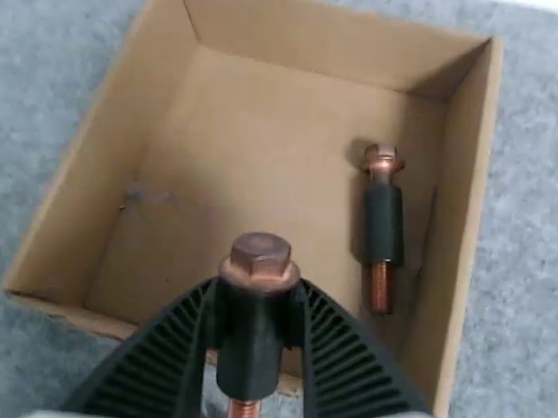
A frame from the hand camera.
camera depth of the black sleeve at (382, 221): 19.4 centimetres
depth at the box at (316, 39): 21.1 centimetres
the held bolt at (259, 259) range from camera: 11.5 centimetres
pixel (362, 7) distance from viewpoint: 25.6 centimetres
